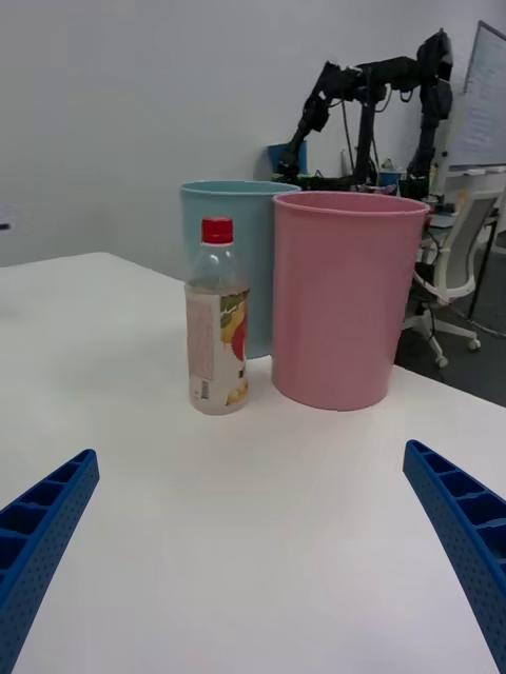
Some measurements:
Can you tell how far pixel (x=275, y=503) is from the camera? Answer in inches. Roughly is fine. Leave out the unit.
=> 14
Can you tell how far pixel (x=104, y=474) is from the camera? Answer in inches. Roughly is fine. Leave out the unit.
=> 15
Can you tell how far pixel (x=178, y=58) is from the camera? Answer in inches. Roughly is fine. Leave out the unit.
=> 63
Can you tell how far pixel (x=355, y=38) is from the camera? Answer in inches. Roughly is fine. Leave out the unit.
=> 88
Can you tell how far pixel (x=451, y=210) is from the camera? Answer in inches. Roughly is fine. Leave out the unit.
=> 107
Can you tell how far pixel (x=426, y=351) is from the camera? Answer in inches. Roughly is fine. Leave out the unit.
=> 96
